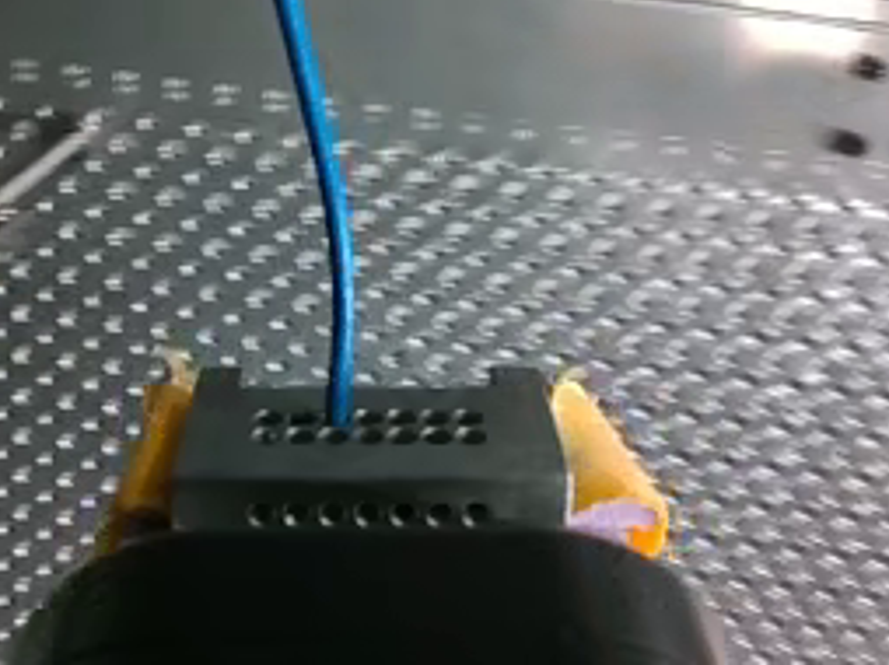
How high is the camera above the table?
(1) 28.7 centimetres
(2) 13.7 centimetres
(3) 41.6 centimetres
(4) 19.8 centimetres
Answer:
3
